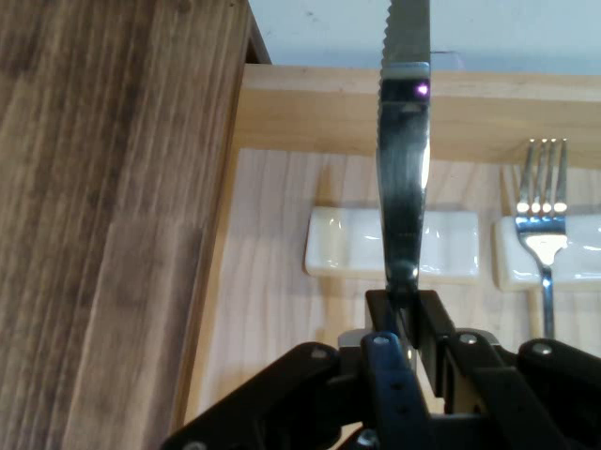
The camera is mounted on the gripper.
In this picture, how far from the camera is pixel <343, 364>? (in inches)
5.4 inches
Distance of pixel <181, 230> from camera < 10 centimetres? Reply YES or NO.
NO
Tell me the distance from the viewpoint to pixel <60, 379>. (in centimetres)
26.5 centimetres
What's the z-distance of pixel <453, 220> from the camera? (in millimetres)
348 millimetres
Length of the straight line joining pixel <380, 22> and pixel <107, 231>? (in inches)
10.7 inches
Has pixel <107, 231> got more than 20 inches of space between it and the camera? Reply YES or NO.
NO
